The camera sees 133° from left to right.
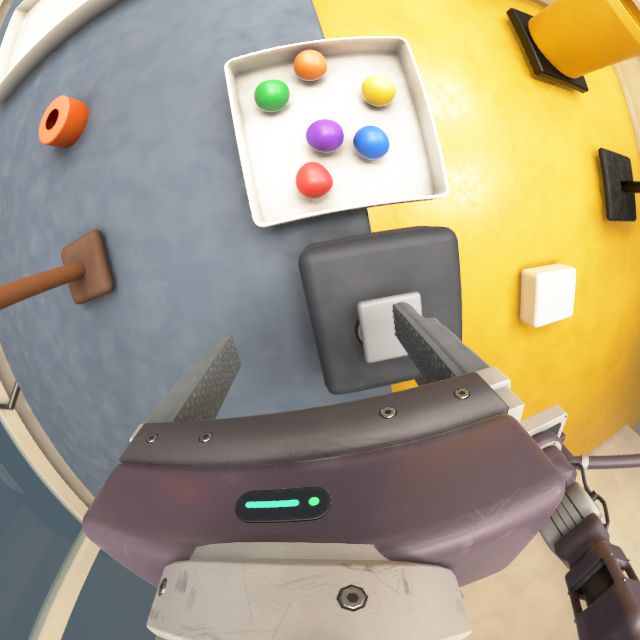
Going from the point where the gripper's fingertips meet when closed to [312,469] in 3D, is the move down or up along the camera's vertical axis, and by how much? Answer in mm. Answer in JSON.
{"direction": "down", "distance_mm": 21}

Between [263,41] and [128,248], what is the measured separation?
13.63 inches

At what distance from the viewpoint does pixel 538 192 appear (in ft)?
3.461

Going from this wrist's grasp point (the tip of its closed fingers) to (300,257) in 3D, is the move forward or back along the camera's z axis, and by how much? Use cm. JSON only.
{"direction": "forward", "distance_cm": 6.0}

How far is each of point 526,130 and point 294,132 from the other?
1.555 meters

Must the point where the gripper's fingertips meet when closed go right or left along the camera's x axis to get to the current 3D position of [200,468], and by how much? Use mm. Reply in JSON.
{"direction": "left", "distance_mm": 25}

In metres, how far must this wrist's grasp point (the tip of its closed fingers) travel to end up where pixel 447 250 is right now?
0.155

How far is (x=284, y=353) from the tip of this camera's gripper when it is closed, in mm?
195

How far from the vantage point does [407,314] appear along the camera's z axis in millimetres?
155

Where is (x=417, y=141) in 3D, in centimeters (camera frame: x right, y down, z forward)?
(12.1, -22.1, 27.6)

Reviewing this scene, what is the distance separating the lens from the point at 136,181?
0.286 meters

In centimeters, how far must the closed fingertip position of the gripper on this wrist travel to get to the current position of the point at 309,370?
20.5

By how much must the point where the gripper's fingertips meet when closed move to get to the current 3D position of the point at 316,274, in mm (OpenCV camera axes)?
(1, -51, 57)

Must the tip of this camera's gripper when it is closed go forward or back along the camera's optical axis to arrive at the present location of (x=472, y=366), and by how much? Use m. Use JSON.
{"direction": "back", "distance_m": 0.095}

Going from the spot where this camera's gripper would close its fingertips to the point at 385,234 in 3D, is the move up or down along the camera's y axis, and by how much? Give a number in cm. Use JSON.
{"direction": "up", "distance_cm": 9.1}

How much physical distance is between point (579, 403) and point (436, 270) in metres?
2.668

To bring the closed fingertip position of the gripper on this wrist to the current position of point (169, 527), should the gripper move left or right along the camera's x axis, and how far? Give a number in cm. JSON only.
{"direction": "left", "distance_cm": 2.6}

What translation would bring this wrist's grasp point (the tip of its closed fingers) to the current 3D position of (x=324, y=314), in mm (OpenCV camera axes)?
(9, -16, 69)

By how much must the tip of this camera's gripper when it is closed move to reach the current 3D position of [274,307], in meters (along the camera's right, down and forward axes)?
(-0.054, -0.027, 0.165)

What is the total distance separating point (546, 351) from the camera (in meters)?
1.376
